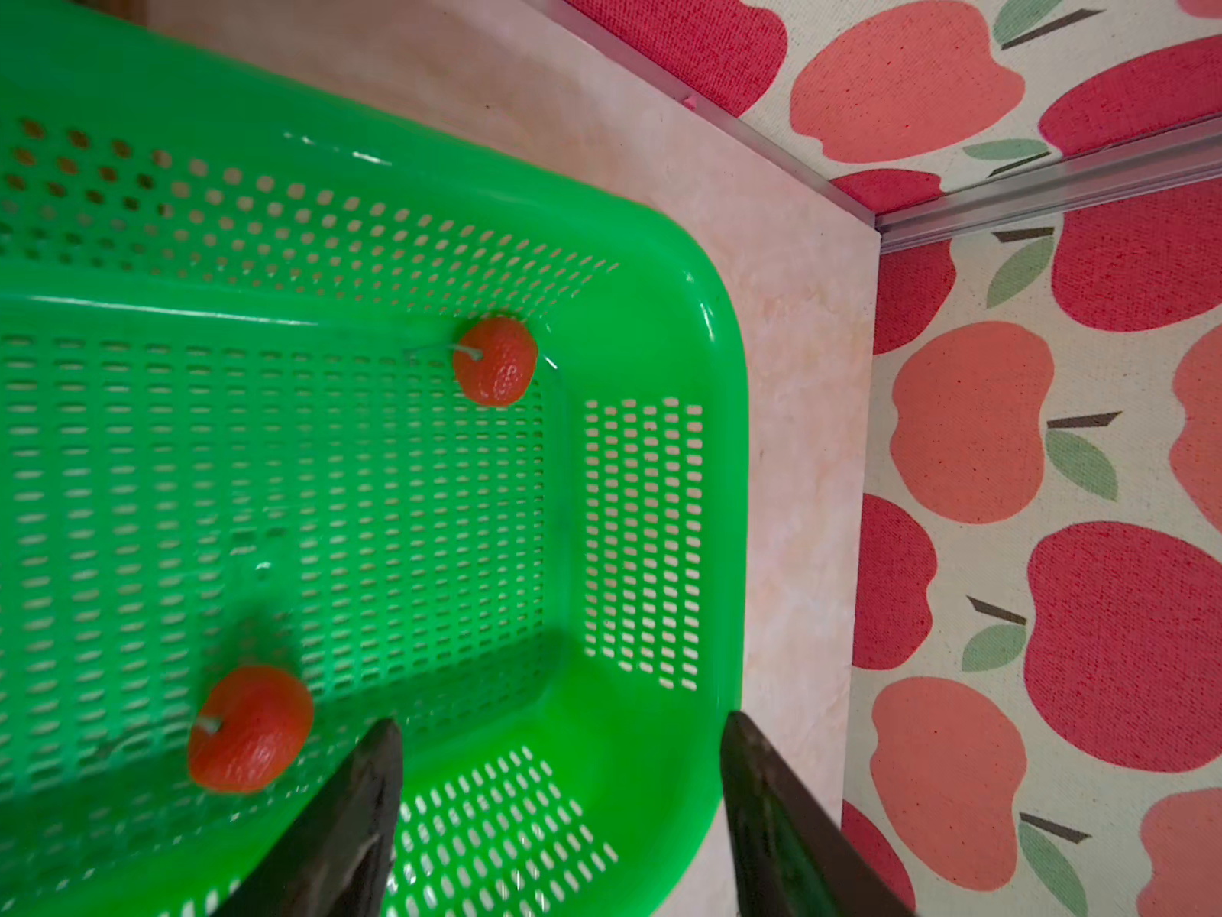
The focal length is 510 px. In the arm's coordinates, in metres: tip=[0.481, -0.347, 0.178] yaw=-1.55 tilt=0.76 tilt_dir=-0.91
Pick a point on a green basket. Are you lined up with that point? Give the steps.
Green basket: pixel (163, 466)
Going straight down, the gripper lands at: (336, 565)
Error right in the image ≈ -0.057 m
Error up in the image ≈ 0.042 m
Image right, in the arm's axes = (cos(yaw), sin(yaw)) = (cos(-1.55), sin(-1.55)) = (0.021, -1.000)
Image up, in the arm's axes = (-sin(yaw), cos(yaw)) = (1.000, 0.021)
Move = error right × image right + error up × image up = -0.057 × (0.021, -1.000) + 0.042 × (1.000, 0.021) = (0.041, 0.058) m
New position = tip + move = (0.481, -0.347) + (0.041, 0.058) = (0.522, -0.289) m
Distance to move = √(0.041² + 0.058²) = 0.071 m
Lined up (within 0.02 m)? 0.071 ≥ 0.02, so no
